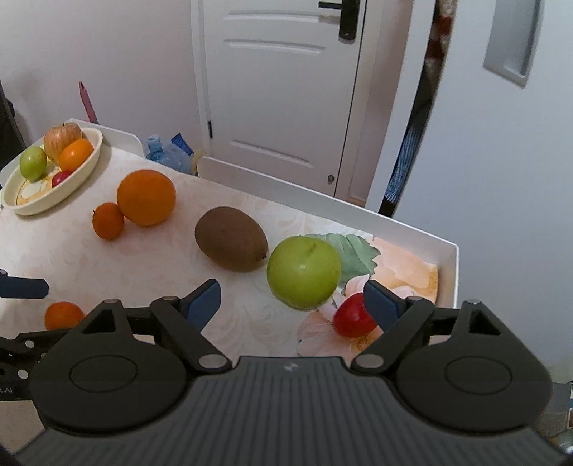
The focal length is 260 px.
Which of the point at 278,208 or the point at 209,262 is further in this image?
the point at 278,208

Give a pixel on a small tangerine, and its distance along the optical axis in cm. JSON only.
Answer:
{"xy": [108, 220], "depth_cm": 21.2}

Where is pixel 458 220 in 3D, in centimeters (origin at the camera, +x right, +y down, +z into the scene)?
(19.3, 0.0, 26.0)

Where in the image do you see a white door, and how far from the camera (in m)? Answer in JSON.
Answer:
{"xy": [279, 90], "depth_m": 1.085}

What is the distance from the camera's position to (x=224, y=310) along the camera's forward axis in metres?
0.190

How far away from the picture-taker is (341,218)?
0.235 metres

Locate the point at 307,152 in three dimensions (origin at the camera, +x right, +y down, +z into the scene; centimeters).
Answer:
(8.5, -32.6, 124.6)

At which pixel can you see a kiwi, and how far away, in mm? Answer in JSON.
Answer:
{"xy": [231, 244], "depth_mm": 199}

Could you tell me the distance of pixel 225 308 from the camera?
0.191 meters

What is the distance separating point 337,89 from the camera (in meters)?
0.973

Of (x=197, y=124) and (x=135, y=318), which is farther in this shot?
(x=197, y=124)

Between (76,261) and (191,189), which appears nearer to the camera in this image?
(76,261)

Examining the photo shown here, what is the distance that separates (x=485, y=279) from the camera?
0.291 m

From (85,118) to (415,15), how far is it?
1.078 m

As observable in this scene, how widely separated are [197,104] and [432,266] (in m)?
1.432

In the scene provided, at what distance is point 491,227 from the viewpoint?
0.796ft

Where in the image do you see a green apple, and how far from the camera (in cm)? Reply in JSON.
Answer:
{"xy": [303, 272], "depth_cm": 17.0}

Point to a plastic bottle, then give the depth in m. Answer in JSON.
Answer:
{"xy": [158, 151], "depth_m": 0.923}

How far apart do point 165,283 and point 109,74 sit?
1.026m

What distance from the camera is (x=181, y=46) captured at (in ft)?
3.302

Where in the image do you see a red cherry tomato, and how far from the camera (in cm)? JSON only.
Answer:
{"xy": [355, 315], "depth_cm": 17.0}

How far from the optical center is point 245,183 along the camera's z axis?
262mm

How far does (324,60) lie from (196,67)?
26.37 inches
